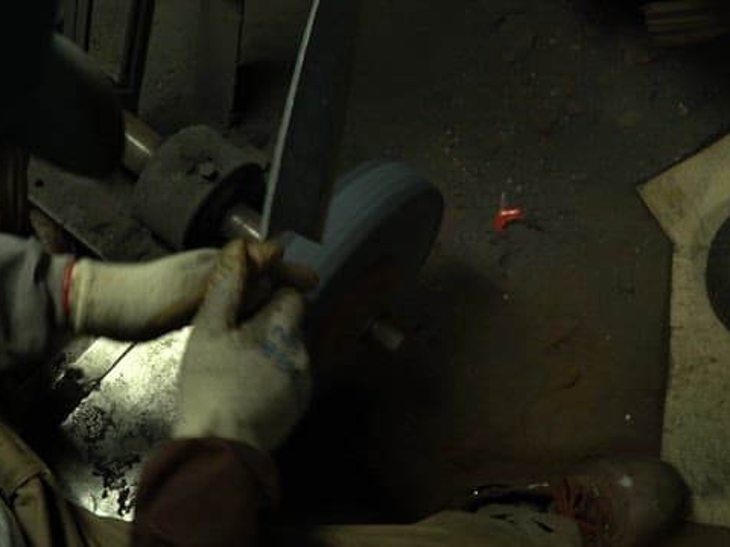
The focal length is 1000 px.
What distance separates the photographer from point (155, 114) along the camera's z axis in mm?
2478

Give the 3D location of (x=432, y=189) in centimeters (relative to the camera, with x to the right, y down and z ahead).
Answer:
(13, -17, 198)

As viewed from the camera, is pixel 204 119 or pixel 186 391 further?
pixel 204 119

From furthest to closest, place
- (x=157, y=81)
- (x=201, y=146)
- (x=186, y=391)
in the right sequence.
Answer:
(x=157, y=81)
(x=201, y=146)
(x=186, y=391)

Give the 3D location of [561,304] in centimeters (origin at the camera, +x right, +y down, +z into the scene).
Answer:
(45, 7, 227)

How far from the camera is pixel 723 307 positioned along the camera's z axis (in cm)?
218

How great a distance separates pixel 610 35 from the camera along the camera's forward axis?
2469mm

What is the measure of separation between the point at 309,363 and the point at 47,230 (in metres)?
0.67

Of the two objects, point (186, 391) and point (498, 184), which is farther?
point (498, 184)

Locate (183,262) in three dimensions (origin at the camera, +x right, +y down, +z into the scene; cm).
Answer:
(-27, -2, 147)

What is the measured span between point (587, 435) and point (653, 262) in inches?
17.2

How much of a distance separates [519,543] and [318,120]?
0.79 m

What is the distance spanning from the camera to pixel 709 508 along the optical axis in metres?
2.08

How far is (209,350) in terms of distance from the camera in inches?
54.7

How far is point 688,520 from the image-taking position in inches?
81.7

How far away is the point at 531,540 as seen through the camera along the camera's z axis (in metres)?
1.75

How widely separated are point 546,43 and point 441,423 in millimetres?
986

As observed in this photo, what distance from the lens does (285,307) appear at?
143cm

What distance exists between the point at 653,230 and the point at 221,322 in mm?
1283

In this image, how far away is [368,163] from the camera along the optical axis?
195 centimetres

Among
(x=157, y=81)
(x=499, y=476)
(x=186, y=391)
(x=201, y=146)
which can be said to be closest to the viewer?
(x=186, y=391)

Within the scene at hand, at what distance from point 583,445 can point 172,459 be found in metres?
1.16

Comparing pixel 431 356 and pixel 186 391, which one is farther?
pixel 431 356
